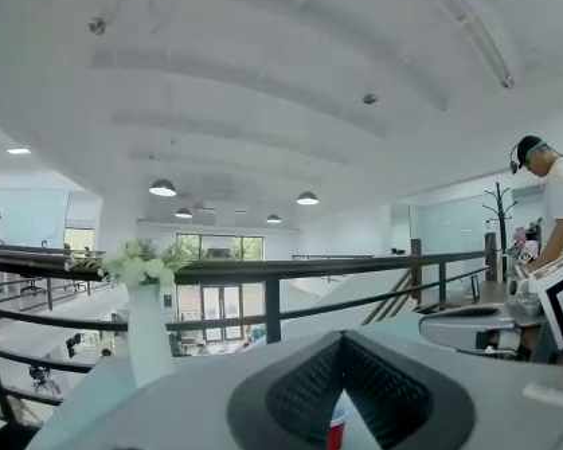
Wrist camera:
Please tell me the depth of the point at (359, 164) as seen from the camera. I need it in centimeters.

Around 483.2 cm.

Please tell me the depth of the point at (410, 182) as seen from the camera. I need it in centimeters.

Around 339.1 cm.

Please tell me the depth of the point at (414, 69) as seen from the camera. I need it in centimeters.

Around 214.9 cm.

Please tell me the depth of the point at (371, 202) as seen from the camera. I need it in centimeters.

Around 439.2 cm.

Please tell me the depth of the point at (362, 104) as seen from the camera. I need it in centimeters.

Around 325.1 cm.

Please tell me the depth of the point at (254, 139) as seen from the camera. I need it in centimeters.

Around 454.8 cm.

